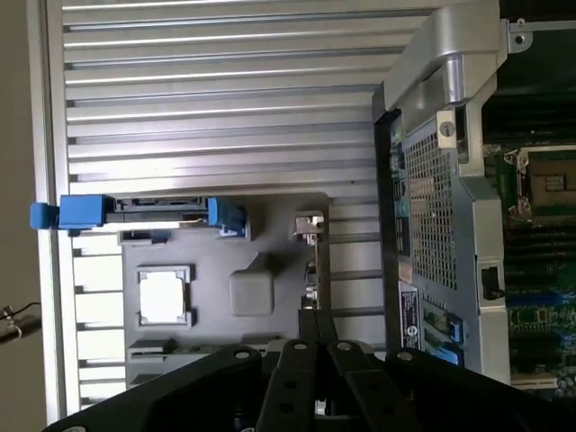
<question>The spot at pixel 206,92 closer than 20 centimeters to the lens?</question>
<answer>Nope</answer>
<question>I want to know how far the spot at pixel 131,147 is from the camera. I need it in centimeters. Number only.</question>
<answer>38</answer>
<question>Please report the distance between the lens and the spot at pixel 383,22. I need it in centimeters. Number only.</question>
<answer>38</answer>
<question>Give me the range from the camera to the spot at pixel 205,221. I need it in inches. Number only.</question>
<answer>9</answer>
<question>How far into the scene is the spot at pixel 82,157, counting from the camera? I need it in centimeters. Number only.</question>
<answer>38</answer>
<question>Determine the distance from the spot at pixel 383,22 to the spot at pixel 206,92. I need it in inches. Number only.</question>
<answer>8</answer>
